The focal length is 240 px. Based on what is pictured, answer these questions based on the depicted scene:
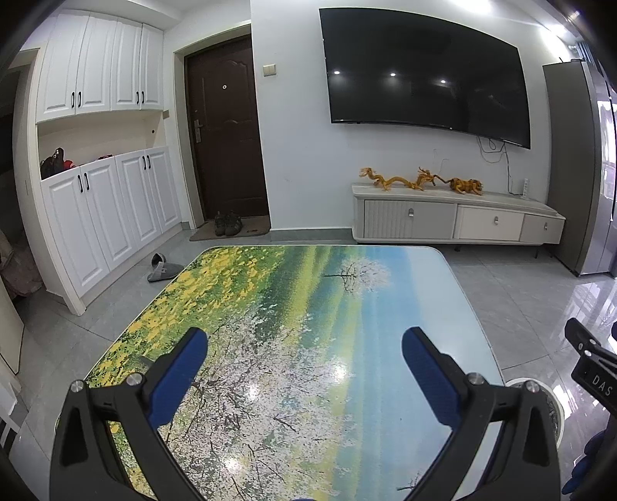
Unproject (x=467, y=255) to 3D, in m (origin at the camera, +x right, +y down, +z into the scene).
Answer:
(1.107, -0.032, 1.344)

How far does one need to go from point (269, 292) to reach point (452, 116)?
1.57 meters

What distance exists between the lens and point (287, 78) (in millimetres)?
1212

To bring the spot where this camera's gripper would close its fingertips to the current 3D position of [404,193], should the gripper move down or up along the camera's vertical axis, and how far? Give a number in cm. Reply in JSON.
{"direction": "up", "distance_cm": 41.4}

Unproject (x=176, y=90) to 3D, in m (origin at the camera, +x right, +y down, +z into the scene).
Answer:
(-1.292, -1.690, 1.646)

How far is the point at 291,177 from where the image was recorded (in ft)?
5.08

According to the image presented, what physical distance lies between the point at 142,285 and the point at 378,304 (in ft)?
5.20

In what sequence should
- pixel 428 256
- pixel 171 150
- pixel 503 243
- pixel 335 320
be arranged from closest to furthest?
pixel 335 320, pixel 428 256, pixel 503 243, pixel 171 150

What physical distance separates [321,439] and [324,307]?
0.20m

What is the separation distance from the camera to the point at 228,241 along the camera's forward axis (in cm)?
186.6

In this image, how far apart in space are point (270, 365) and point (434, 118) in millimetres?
1592

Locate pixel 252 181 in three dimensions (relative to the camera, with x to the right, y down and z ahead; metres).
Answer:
(-0.521, -0.775, 2.219)

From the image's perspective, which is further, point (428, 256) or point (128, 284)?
point (128, 284)

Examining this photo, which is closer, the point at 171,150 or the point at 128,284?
the point at 128,284

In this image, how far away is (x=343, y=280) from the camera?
1.374 ft

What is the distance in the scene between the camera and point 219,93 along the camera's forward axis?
182.2 cm

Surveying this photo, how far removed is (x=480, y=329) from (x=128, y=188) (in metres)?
2.21

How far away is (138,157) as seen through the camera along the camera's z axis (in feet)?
5.03

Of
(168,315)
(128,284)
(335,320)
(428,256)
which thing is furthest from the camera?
(128,284)

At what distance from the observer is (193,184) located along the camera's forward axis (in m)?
2.21

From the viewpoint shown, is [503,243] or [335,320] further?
[503,243]

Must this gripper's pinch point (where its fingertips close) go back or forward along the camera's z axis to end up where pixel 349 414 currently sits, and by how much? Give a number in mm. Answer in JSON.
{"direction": "forward", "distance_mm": 70}

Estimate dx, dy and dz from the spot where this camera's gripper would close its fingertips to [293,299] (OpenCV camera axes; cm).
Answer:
(-2.0, 3.0, 25.4)

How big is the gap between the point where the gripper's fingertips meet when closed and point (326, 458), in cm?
15.0

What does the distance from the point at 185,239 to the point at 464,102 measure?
2.53m

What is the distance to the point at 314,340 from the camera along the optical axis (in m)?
0.30

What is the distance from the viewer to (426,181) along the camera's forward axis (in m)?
1.30
